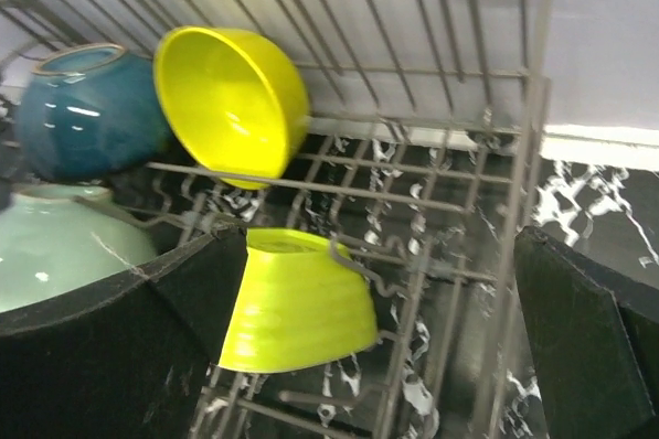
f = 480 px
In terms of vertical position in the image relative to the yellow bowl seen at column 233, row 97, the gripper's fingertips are further down.
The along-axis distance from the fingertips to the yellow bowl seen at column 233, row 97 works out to 195 millimeters.
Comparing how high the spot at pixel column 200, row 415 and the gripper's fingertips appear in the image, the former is lower.
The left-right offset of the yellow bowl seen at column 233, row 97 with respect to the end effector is 115 millimeters to the left.
